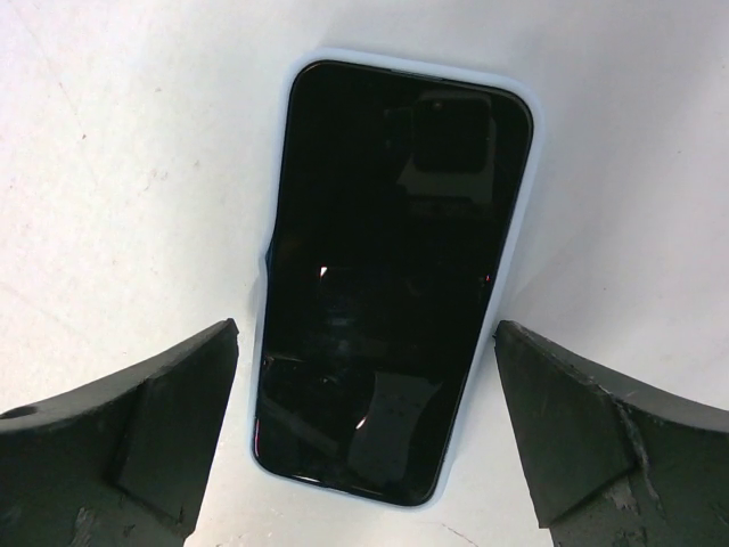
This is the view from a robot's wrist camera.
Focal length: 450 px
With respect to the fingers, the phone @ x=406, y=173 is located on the right.
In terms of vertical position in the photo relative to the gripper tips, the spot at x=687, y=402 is further down.
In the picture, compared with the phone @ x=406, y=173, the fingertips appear lower.
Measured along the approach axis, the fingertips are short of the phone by 0.027 metres.
